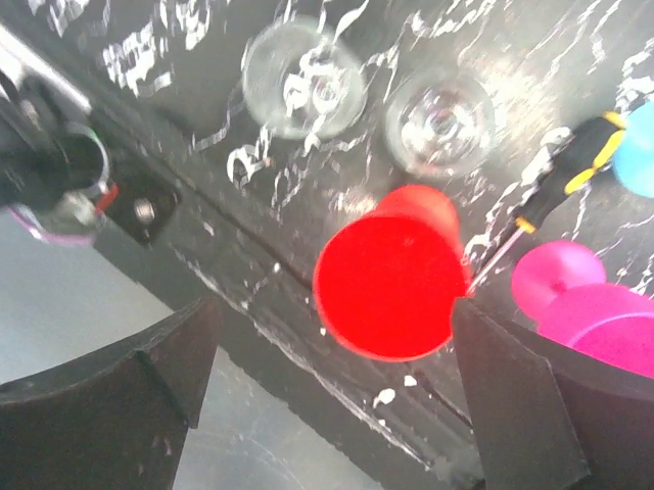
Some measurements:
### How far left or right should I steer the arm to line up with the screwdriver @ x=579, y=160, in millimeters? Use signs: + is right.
188

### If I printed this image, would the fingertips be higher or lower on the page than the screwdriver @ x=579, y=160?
lower

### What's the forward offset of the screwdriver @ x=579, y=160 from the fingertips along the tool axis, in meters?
0.177

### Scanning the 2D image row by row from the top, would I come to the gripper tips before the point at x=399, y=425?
yes

